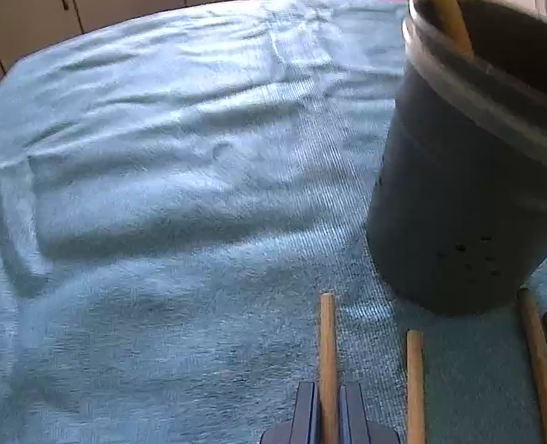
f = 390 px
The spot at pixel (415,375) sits 124 mm from the camera.
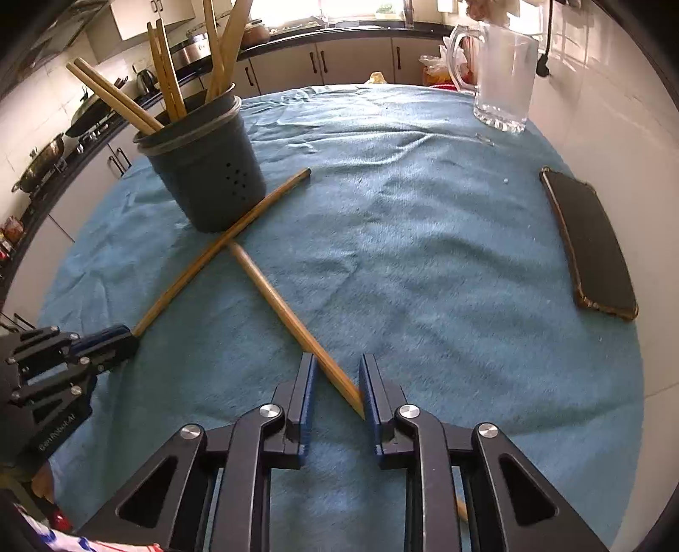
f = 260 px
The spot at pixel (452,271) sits 150 mm from the camera.
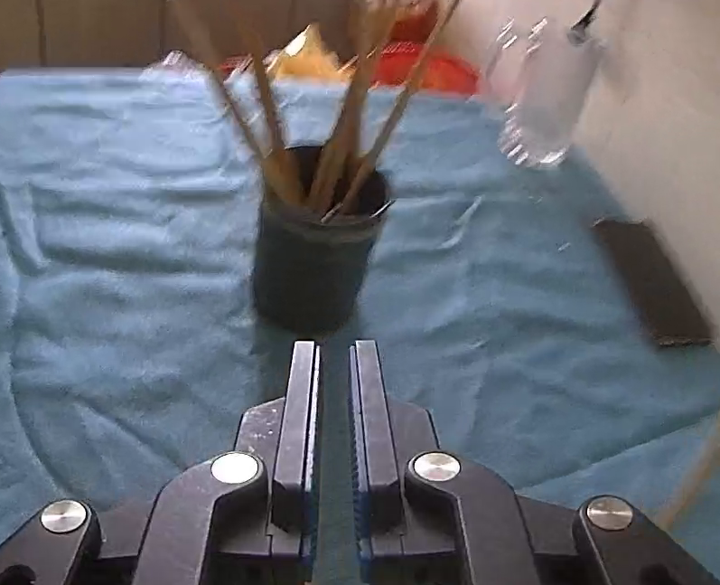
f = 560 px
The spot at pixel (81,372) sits 309 mm from the camera.
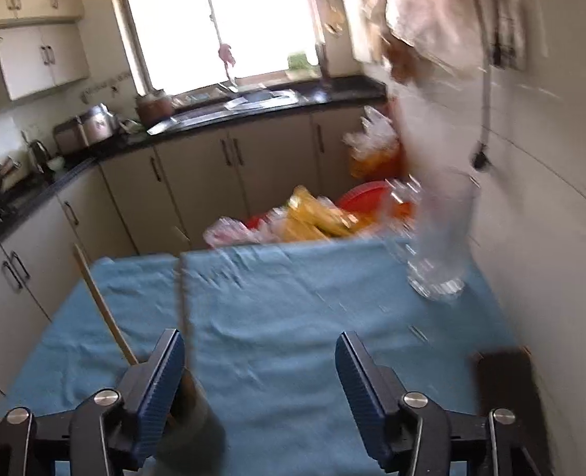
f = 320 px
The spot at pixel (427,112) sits 810 mm from the camera.
